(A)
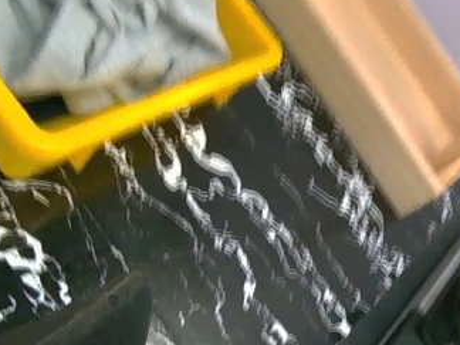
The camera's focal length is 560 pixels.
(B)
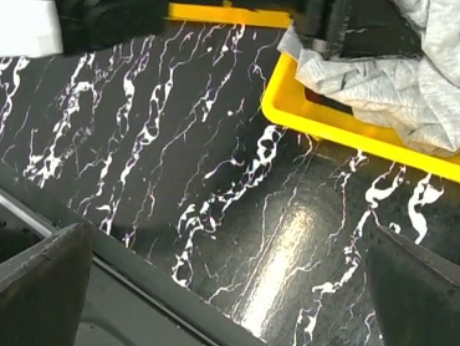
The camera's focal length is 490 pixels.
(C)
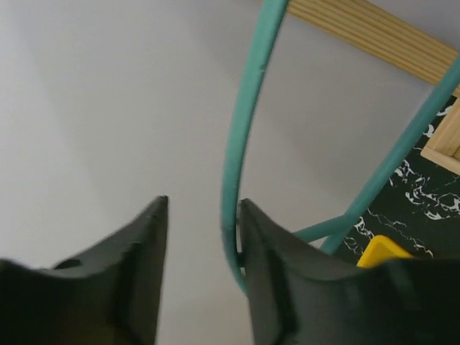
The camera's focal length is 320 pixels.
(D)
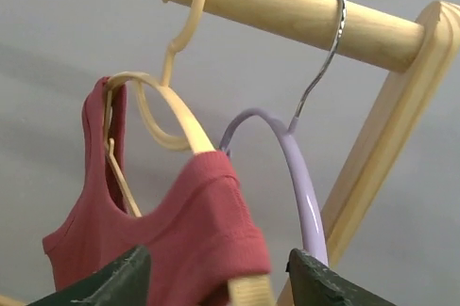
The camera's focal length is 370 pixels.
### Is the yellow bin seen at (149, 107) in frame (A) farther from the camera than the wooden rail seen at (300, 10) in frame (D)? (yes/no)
yes

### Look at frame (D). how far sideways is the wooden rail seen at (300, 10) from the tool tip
right 43 millimeters

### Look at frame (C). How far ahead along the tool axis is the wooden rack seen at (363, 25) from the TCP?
279 millimeters

